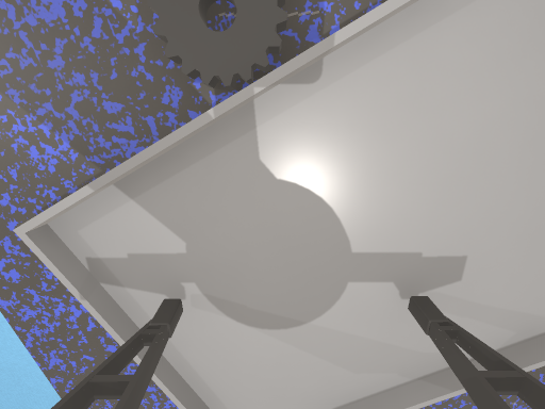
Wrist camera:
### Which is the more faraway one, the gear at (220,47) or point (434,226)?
point (434,226)

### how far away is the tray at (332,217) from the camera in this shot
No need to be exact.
11 centimetres

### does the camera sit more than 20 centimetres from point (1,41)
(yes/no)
no

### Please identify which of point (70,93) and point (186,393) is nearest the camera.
point (70,93)

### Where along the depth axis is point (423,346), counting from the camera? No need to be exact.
13 centimetres

